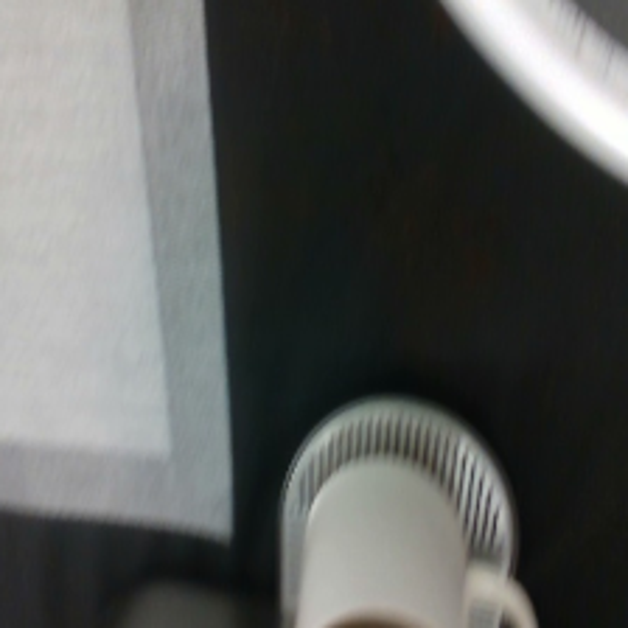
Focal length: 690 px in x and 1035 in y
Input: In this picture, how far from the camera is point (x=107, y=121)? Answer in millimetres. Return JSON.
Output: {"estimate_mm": 393}
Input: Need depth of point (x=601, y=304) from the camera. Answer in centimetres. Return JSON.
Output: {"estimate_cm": 39.0}
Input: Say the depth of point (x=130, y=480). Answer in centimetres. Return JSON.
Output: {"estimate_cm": 48.1}
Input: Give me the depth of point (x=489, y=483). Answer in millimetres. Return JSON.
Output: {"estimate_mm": 413}
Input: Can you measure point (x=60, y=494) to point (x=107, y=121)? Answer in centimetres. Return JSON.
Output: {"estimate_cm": 19.8}
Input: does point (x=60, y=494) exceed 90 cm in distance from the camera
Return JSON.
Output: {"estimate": false}
